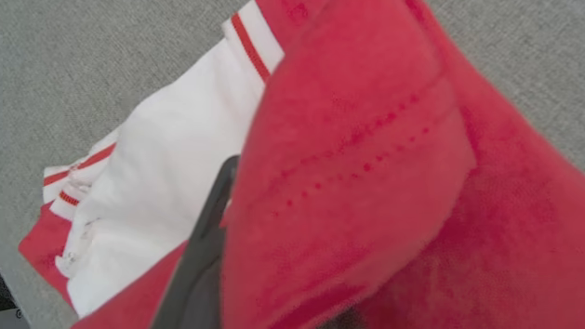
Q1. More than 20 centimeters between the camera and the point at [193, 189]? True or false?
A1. false

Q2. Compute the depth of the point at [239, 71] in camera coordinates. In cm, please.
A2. Somewhere near 15.0 centimeters.

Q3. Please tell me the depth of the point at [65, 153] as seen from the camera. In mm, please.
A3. The point at [65, 153] sits about 204 millimeters away.

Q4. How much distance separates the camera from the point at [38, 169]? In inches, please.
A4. Maybe 8.3 inches.

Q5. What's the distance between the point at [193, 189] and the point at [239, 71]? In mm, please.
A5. roughly 42 millimeters

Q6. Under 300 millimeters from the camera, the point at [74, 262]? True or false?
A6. true

